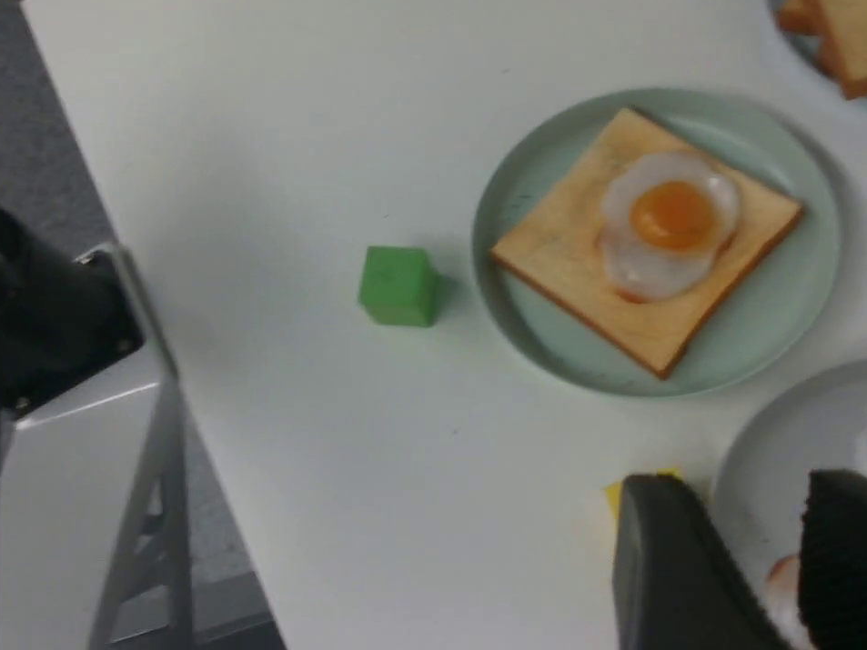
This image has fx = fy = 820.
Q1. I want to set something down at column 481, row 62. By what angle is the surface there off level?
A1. 0 degrees

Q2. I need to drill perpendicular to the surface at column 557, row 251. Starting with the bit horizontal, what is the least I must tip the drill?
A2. 89 degrees

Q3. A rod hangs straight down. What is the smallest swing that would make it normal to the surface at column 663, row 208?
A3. 4 degrees

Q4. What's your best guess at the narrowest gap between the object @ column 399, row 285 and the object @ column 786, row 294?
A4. 22 millimetres

